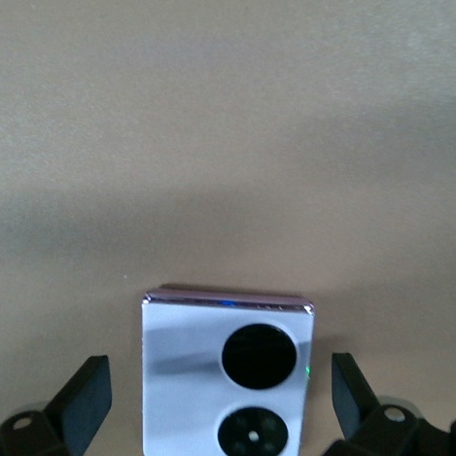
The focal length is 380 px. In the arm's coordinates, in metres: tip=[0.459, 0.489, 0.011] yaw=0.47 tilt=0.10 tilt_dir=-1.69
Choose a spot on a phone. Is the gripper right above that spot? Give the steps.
Phone: at (228, 354)
Where the gripper would land: (221, 361)
Offset right in the picture ≈ 0.004 m
Offset up in the picture ≈ 0.005 m
Picture right, in the arm's axes = (cos(yaw), sin(yaw)) = (cos(0.47), sin(0.47)) = (0.892, 0.453)
Picture up, in the arm's axes = (-sin(yaw), cos(yaw)) = (-0.453, 0.892)
Move = offset right * picture right + offset up * picture up = 0.004 * (0.892, 0.453) + 0.005 * (-0.453, 0.892) = (0.001, 0.006) m
Target = tip + move = (0.459, 0.489) + (0.001, 0.006) = (0.460, 0.495) m
Length of the move = sqrt(0.001^2 + 0.006^2) = 0.006 m
Lined up (within 0.02 m)? 0.006 < 0.02, so yes
